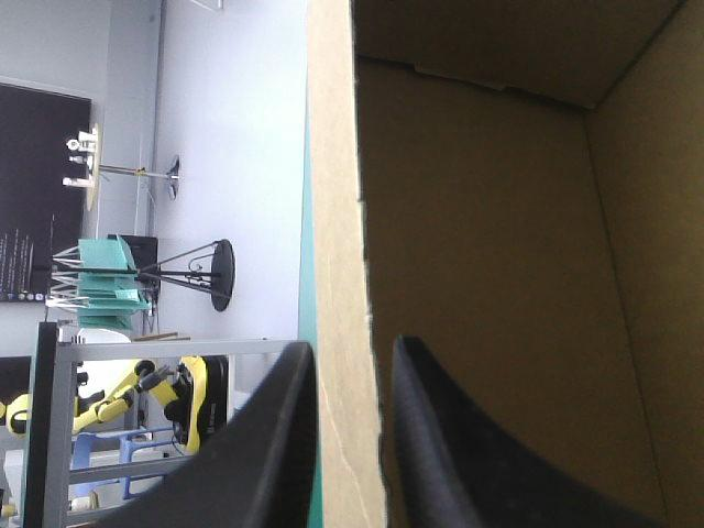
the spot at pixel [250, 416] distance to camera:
85mm.
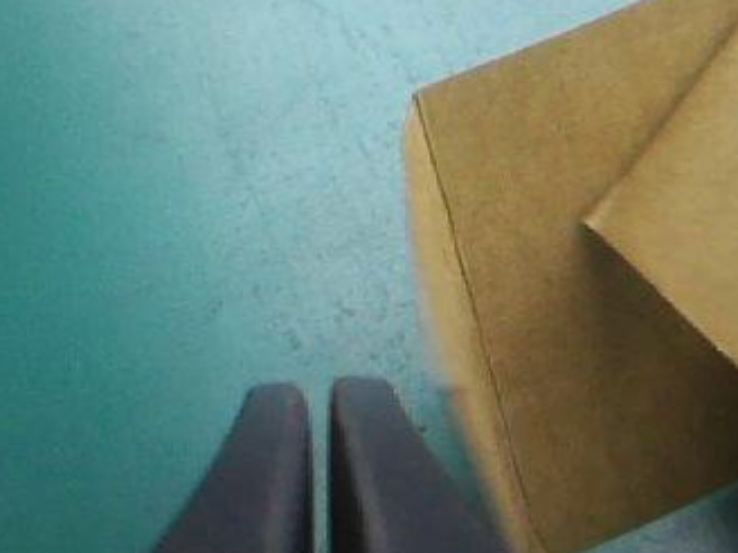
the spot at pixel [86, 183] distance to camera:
425mm.
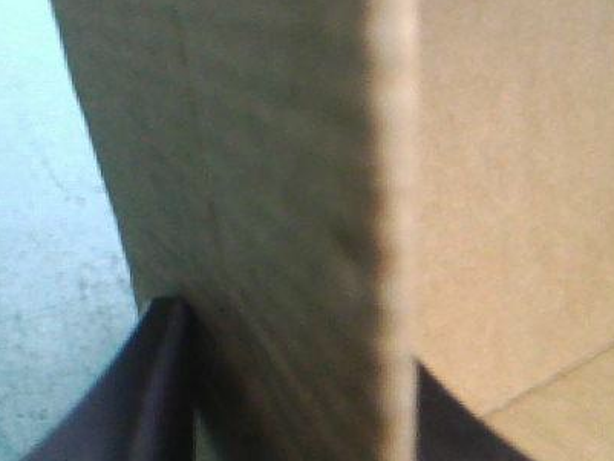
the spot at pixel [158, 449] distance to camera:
79mm.
